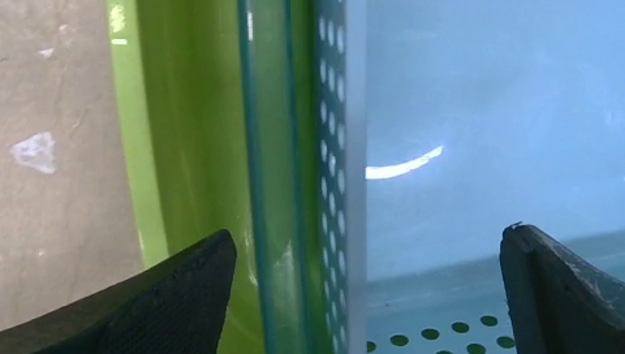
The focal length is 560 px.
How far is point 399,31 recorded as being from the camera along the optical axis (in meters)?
0.229

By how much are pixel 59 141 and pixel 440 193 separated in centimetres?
16.5

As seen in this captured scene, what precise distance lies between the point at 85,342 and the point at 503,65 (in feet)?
0.685

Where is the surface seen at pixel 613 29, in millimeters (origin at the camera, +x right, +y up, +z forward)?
(143, 70, 243)

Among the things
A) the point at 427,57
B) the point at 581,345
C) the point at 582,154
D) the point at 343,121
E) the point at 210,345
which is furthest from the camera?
the point at 582,154

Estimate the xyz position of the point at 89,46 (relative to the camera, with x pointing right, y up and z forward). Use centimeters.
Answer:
(-9.0, 5.4, 24.2)

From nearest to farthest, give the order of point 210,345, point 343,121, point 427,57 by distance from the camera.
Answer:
point 210,345 → point 343,121 → point 427,57

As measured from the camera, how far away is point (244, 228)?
228mm

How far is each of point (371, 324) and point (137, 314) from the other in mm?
179

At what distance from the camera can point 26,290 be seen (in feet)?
0.870

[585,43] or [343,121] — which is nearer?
[343,121]

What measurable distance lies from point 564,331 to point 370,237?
165mm

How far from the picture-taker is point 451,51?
9.26 inches

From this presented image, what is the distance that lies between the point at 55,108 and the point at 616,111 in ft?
0.837

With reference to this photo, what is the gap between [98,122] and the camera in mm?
251

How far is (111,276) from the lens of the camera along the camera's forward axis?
0.270 metres

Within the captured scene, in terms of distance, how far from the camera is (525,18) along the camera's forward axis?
0.774ft

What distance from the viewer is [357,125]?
0.499 feet

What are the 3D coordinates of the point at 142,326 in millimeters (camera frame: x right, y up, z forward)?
(-27, -24, 100)

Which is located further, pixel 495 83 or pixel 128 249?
pixel 128 249

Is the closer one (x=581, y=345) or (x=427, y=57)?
(x=581, y=345)

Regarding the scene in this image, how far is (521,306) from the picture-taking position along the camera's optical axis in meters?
0.125

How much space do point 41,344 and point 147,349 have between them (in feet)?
0.073
